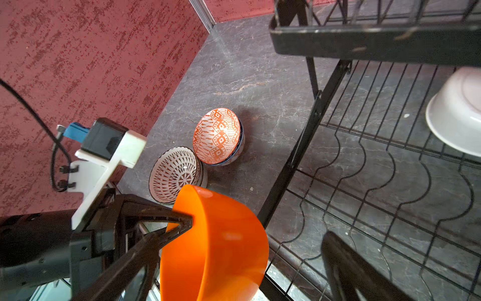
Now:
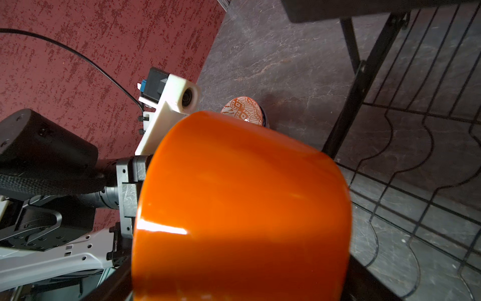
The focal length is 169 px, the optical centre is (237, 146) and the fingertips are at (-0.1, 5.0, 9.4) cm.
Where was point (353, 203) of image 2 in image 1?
[312, 204]
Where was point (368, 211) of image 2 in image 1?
[322, 210]
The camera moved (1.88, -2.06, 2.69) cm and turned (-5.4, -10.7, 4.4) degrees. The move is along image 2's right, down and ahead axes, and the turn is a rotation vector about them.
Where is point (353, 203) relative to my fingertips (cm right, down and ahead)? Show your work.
Match in image 1: (312, 204)
Lens distortion: small
Corrected for the turn = (312, 204) rotated by (5.4, 10.7, -4.4) degrees = (355, 184)
Shift in y = 184 - 203 = -19 px
Pixels from centre = 184 - 146 = 38 px
Depth = (focal length * move down - pixels from centre * move ahead) / shift = (169 * (-2.06) - 38 * 2.69) / (-19) = (-348.14 - 102.22) / (-19) = -450.36 / (-19) = 23.7 cm
Right of the camera ~ 16.2 cm
Down from the camera ~ 7.4 cm
Offset = (right, down, depth) - fingertips = (16.2, 7.4, 23.7) - (-0.1, 5.0, 9.4) = (16.3, 2.4, 14.3) cm
Would closing now pinch that exact spot? no
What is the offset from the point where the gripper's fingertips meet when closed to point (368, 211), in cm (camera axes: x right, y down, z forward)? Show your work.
Match in image 1: (322, 210)
Lens distortion: small, but non-square pixels can throw off triangulation
Estimated depth ~ 21.0 cm
Right of the camera ~ 16.3 cm
Down from the camera ~ 7.6 cm
Offset = (right, down, depth) - fingertips = (16.3, 7.6, 21.0) - (-0.1, 5.0, 9.4) = (16.4, 2.6, 11.6) cm
Would closing now pinch that exact spot? no
